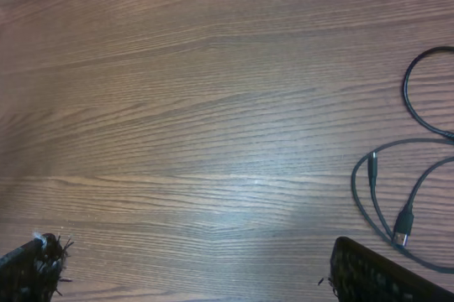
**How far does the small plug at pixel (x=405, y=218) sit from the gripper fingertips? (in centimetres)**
33.5 centimetres

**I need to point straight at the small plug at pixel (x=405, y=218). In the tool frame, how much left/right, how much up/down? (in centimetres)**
right 24.2 centimetres, down 13.6 centimetres

